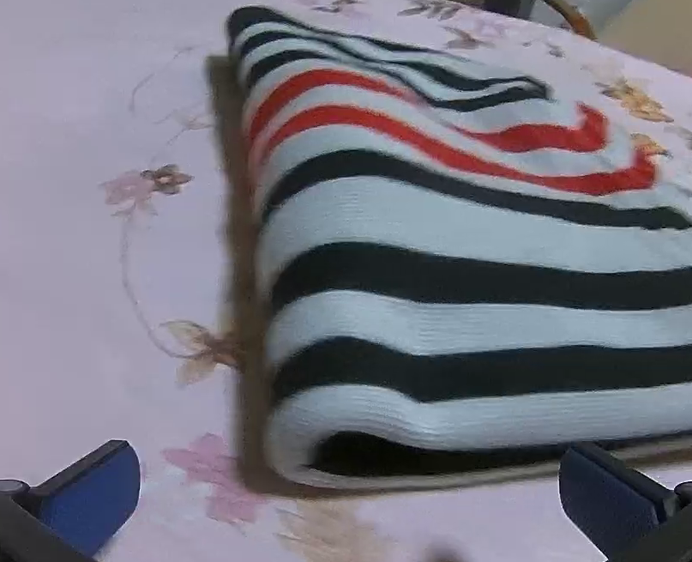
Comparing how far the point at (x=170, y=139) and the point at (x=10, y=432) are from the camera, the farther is the point at (x=170, y=139).
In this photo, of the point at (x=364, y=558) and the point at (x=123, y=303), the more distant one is the point at (x=123, y=303).
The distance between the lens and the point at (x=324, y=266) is 21 centimetres.
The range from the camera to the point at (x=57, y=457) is 19 centimetres.
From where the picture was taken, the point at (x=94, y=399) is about 21 centimetres away.
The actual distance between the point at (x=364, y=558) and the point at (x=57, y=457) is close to 10 centimetres.
